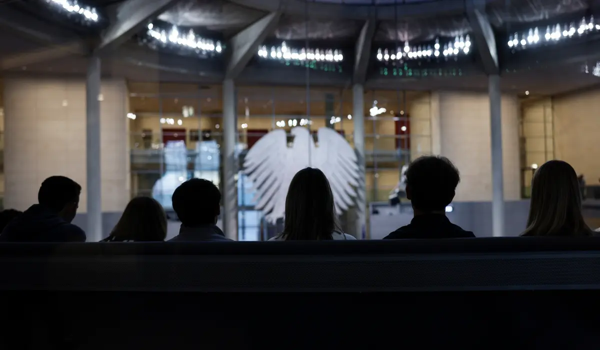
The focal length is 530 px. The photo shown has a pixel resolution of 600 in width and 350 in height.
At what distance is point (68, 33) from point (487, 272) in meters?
12.9

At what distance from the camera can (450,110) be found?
17438mm

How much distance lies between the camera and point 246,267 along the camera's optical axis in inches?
76.1

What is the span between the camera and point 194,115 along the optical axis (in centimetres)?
1603

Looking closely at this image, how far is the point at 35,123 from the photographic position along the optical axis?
44.8 ft

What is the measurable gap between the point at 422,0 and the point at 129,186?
9571 mm

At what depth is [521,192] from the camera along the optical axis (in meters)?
17.0

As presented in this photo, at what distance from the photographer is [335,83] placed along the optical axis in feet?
52.4

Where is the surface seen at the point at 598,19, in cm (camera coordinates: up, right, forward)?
(389, 747, 1331)

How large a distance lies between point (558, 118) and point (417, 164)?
15.1 meters

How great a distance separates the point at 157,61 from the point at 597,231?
13603 mm

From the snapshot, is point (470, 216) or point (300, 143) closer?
point (300, 143)

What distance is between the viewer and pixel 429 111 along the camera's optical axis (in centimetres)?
1750

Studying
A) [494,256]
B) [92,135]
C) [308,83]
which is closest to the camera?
[494,256]

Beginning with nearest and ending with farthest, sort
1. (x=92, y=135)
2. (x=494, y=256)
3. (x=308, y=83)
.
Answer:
(x=494, y=256) < (x=92, y=135) < (x=308, y=83)

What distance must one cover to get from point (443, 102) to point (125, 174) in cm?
1013

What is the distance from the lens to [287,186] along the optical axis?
13891 millimetres

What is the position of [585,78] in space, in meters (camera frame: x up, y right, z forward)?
(2.66, 7.86, 14.66)

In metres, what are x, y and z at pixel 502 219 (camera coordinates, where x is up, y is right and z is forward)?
(-1.41, 6.40, 16.81)

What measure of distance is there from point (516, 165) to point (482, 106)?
222 centimetres

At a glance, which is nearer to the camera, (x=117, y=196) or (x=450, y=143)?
(x=117, y=196)

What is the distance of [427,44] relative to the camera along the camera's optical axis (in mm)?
15820

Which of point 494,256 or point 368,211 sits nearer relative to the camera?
point 494,256
